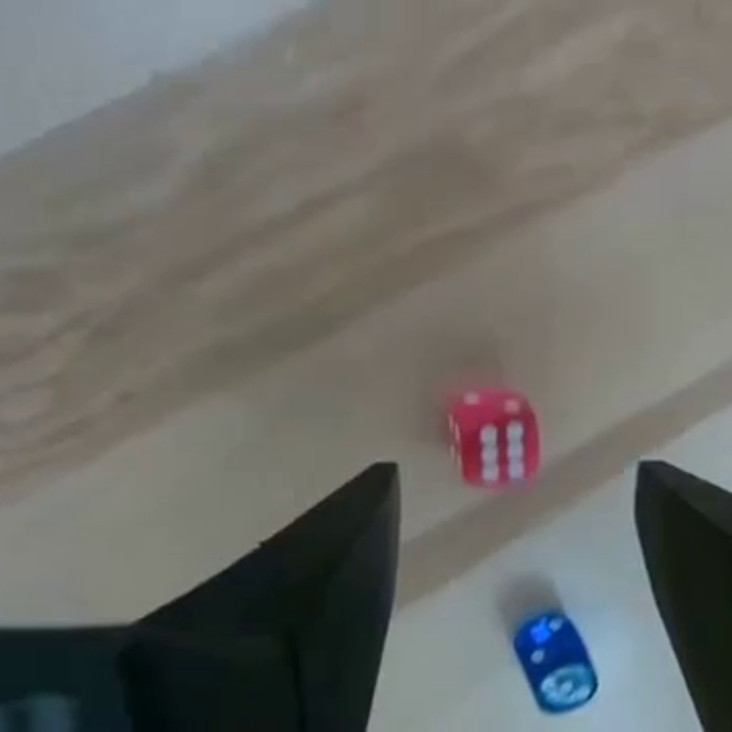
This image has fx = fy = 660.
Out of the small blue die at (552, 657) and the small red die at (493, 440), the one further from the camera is the small blue die.
